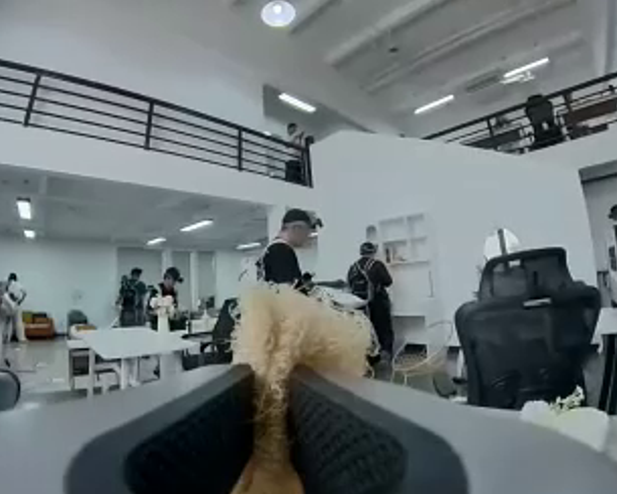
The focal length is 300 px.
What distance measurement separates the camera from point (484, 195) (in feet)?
11.54

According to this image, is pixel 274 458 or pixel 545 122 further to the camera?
pixel 545 122

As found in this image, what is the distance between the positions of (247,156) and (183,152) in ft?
3.67

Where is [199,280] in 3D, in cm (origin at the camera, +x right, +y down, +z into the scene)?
(-222.6, 71.2, 599.8)

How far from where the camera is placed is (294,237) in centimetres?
198.8

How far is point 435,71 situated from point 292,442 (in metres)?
7.36

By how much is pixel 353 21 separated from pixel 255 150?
10.396ft

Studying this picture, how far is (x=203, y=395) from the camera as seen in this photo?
0.264 feet

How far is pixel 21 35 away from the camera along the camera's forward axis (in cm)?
218.0

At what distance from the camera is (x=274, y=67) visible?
5.04 metres

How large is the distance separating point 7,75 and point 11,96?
0.27 metres

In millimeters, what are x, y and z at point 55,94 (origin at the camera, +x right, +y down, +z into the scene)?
(-2849, -1704, 2503)

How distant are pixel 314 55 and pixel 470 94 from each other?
3.35 metres

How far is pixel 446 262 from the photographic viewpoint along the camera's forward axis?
372.8 centimetres

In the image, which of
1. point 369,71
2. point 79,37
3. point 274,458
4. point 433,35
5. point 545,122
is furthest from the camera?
point 369,71

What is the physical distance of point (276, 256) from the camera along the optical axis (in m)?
1.84

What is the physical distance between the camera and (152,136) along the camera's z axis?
3445 millimetres

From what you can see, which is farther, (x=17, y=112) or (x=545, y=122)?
(x=545, y=122)

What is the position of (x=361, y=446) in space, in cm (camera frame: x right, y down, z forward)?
(1.5, 5.2, 7.4)

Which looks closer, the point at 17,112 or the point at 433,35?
the point at 17,112

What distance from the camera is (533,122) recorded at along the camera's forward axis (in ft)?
13.92

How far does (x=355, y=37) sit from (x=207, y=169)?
407.7cm

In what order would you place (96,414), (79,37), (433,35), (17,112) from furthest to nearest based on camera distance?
(433,35)
(79,37)
(17,112)
(96,414)
